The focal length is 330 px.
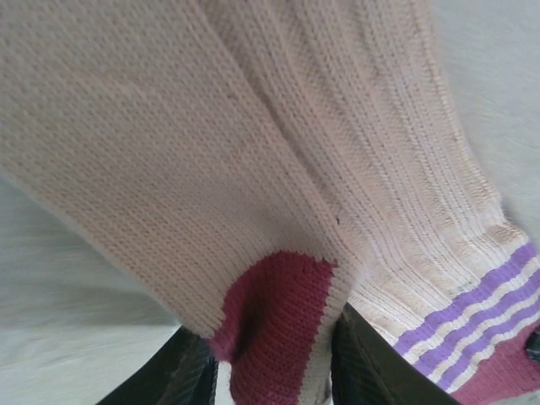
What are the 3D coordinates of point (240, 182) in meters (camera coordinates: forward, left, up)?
(0.070, 0.005, 0.004)

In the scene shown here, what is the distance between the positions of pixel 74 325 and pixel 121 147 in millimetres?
53

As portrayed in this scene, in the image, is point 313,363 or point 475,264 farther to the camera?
point 475,264

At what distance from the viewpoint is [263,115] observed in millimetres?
66

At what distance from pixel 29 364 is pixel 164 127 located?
76 mm

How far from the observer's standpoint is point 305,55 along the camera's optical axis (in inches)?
2.50

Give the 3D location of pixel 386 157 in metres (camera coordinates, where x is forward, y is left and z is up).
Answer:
(0.080, -0.029, 0.011)

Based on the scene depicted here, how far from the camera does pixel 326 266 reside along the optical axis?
8.1 centimetres

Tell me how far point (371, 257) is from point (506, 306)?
3.18 inches

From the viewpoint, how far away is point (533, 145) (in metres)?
0.100

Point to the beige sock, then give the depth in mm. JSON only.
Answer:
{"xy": [170, 152], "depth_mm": 64}

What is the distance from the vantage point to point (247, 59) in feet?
0.199

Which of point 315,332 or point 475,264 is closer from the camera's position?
point 315,332

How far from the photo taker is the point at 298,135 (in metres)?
0.070

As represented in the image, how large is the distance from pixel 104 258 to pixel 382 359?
0.063 m

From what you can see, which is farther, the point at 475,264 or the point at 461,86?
the point at 475,264

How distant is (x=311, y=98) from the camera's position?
0.068m

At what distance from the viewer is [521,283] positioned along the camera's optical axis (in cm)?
12.3
